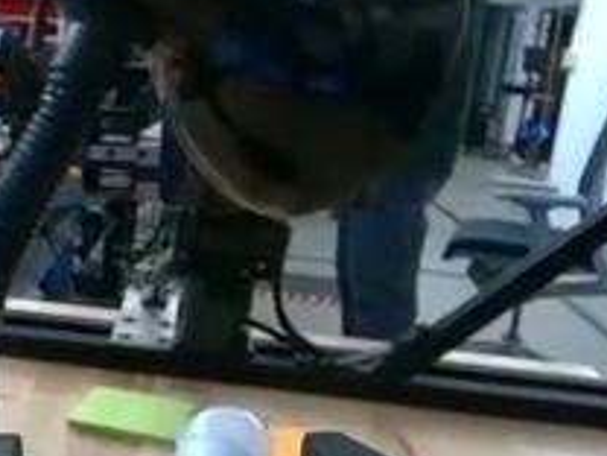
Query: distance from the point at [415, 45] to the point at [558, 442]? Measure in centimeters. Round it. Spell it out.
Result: forty-five centimetres
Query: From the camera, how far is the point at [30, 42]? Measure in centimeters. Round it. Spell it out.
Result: two hundred seventeen centimetres
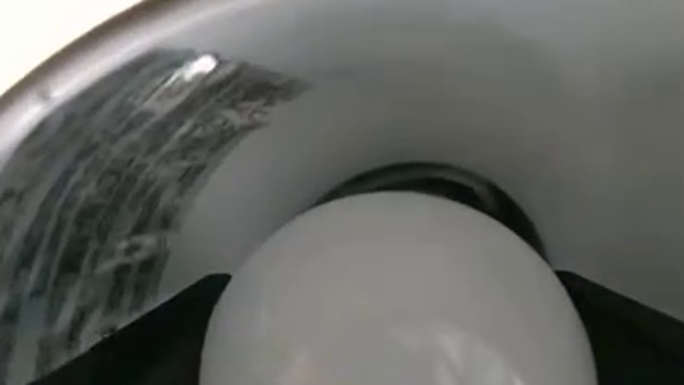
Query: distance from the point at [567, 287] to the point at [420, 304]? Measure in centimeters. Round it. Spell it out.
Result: three centimetres
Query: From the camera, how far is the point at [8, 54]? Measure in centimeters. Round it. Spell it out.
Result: forty-one centimetres
